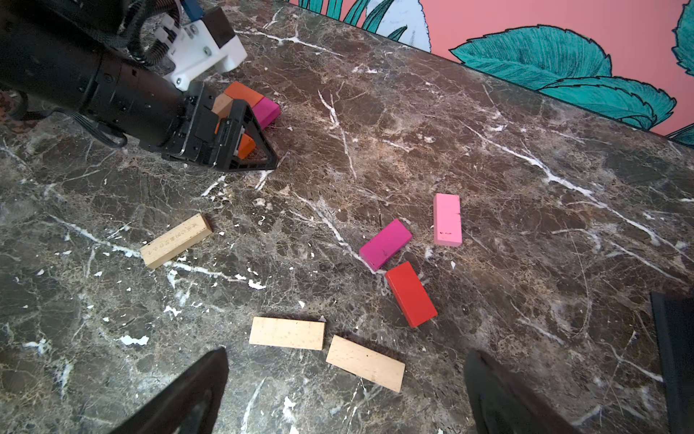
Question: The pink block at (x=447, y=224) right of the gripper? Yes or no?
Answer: Yes

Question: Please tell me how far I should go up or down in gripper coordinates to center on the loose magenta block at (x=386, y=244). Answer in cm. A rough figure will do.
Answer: 6 cm down

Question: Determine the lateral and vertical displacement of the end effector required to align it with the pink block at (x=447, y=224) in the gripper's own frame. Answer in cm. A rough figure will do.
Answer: 12 cm right, 5 cm down

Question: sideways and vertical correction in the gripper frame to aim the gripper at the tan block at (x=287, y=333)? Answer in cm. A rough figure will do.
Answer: 6 cm left, 12 cm down

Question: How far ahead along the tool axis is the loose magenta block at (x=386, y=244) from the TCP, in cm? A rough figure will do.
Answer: 18 cm

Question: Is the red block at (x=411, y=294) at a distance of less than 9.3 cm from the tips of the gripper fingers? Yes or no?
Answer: No

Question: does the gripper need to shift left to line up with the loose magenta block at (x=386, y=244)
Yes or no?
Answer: No

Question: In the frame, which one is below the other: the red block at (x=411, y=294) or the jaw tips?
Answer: The jaw tips

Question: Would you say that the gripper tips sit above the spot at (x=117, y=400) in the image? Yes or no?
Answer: Yes

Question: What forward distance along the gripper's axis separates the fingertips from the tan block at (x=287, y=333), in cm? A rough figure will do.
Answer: 11 cm

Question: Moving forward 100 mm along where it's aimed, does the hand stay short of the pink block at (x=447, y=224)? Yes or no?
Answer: Yes

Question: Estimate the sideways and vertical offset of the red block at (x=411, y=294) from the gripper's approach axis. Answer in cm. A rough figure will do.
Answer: 7 cm right, 9 cm down

